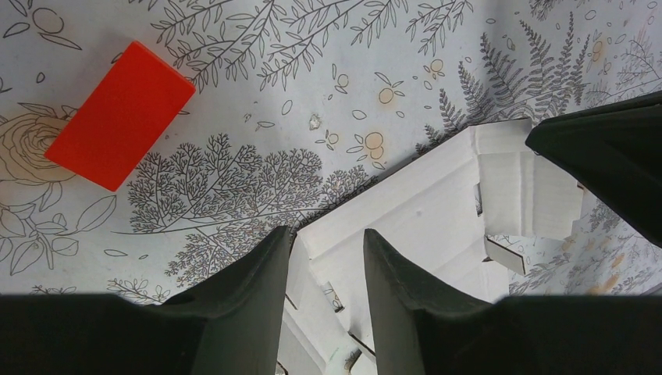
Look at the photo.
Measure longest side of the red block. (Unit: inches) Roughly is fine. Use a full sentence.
End to end, the red block spans about 2 inches.

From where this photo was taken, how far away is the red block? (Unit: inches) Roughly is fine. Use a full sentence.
In camera coordinates, the red block has a depth of 5 inches.

